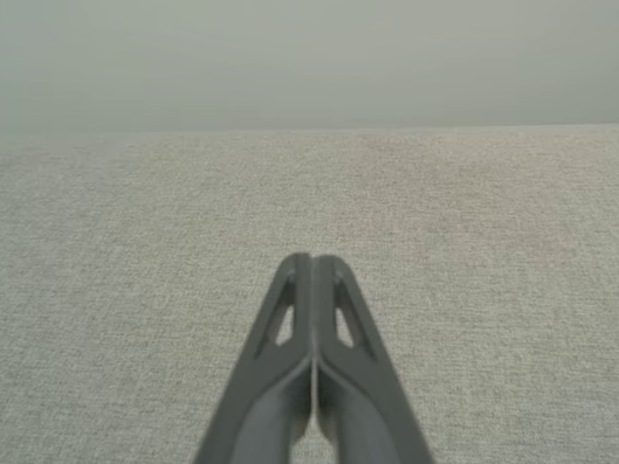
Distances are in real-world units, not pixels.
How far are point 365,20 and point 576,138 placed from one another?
25.6 cm

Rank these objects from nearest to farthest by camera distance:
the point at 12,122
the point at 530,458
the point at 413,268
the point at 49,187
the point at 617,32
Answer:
the point at 530,458 → the point at 413,268 → the point at 49,187 → the point at 617,32 → the point at 12,122

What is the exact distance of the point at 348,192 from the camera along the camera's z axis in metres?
0.344

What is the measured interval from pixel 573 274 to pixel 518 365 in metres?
0.067

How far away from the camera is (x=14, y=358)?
249 millimetres

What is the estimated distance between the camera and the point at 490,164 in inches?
14.48

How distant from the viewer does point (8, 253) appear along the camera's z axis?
31.3 centimetres

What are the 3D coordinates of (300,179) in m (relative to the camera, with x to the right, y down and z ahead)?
(-0.007, -0.033, 0.358)

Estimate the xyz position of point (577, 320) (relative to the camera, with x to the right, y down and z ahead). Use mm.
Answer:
(114, 38, 252)

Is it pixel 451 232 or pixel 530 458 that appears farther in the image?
pixel 451 232

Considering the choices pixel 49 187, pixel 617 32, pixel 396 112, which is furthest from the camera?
pixel 396 112

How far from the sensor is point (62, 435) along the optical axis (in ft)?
0.711

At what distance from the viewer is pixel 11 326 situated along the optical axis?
265 mm

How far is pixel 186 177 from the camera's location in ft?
1.214

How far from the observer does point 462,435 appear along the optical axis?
211mm

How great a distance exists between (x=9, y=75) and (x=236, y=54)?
0.986 feet

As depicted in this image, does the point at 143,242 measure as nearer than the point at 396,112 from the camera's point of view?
Yes

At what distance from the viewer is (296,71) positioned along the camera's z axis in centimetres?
61.3

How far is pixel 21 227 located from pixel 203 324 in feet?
0.495

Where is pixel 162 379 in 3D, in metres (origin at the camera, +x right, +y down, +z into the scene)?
(-0.060, 0.060, 0.233)

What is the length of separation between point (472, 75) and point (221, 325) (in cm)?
43.0

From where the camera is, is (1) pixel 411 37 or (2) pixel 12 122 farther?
(2) pixel 12 122

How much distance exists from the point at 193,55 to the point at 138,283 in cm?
41.3
